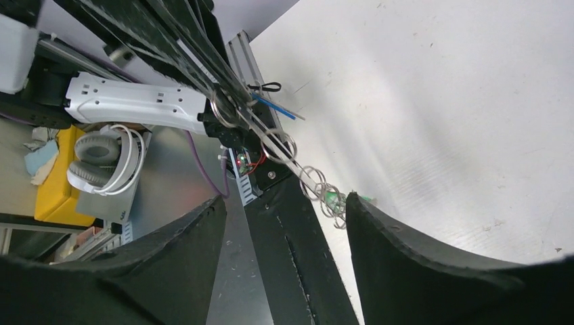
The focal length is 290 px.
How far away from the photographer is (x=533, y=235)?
0.31 metres

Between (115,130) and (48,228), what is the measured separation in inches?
81.76

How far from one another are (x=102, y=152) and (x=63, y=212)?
1.74 meters

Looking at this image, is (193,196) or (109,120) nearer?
(109,120)

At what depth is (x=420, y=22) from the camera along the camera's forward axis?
45.8cm

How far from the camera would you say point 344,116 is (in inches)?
19.02

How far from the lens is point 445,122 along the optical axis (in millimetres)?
394

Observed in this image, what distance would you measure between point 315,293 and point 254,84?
0.43 metres

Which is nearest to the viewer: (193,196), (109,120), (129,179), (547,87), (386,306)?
(386,306)

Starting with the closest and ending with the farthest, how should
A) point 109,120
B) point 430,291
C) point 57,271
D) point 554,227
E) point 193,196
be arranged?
point 57,271 → point 430,291 → point 554,227 → point 109,120 → point 193,196

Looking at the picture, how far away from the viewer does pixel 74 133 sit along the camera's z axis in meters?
2.16

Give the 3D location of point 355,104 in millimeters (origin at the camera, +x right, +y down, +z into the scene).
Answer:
(112, -99, 478)

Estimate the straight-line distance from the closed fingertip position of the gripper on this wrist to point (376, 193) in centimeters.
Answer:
29.8

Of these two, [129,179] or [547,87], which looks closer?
[547,87]

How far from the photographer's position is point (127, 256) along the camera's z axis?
7.3 centimetres

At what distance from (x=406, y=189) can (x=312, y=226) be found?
5.91 inches

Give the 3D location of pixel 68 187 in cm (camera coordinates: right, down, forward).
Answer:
(-152.0, 15.8, 200.3)

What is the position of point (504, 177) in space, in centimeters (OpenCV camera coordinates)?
(25.6, 1.4, 34.1)

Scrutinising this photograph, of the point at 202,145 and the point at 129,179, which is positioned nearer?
the point at 202,145

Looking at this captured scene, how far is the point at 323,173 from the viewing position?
47.1 cm

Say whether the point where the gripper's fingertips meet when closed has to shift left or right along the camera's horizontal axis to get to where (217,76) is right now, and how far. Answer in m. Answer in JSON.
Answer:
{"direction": "left", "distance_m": 0.039}

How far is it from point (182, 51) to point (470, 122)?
36.7 cm

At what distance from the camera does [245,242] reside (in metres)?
0.52

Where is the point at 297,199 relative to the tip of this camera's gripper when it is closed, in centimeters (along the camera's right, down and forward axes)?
(1.8, 3.9, 33.5)

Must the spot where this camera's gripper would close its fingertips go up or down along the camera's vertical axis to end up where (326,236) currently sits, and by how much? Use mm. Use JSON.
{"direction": "down", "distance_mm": 90}

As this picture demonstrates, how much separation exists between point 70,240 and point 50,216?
45.2 cm

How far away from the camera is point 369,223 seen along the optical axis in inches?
4.16
